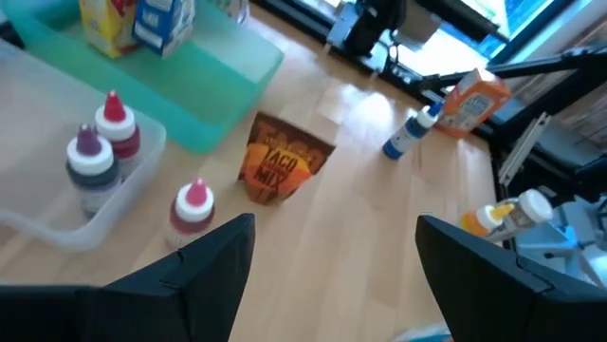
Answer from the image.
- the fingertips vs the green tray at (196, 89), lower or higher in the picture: Lower
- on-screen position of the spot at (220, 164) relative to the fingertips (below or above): Above
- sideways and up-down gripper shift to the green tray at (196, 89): Left 6.3 inches / up 0.8 inches
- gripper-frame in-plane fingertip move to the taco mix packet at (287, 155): Left 1.2 inches / down 1.2 inches
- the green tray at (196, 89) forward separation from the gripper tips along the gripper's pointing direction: 13.2 inches
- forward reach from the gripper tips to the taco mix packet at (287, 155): 7.8 inches
